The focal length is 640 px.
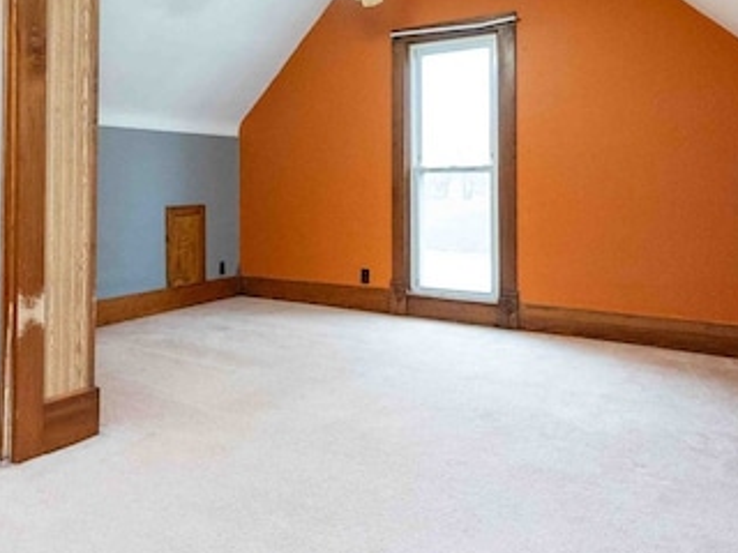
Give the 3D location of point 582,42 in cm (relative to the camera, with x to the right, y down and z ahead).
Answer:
(139, -155, 418)

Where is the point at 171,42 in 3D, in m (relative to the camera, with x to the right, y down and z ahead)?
(-1.37, -1.63, 4.24)

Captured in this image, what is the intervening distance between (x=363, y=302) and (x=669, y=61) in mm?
2720

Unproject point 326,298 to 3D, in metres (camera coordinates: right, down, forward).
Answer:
(-0.37, 0.17, 5.33)

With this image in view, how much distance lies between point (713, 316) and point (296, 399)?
257cm

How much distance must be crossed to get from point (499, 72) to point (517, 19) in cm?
37

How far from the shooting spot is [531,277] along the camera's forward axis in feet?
14.7

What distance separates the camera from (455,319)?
4.79 m

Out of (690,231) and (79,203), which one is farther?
(690,231)

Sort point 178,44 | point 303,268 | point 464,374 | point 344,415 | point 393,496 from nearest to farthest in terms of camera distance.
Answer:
point 393,496 → point 344,415 → point 464,374 → point 178,44 → point 303,268

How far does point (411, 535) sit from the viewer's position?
6.01ft

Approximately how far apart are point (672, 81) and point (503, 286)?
1668mm

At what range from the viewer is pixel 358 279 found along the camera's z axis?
520 cm

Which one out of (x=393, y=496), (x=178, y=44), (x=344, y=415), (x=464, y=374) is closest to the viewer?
(x=393, y=496)

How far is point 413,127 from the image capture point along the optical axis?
16.0 feet

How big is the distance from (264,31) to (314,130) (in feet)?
2.95

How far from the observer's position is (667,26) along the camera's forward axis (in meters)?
3.92

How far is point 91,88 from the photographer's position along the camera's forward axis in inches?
91.9

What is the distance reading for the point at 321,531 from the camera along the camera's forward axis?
184 centimetres

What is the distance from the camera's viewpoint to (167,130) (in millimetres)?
4939

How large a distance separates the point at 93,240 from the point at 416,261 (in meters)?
2.93

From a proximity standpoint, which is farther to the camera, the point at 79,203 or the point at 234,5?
the point at 234,5
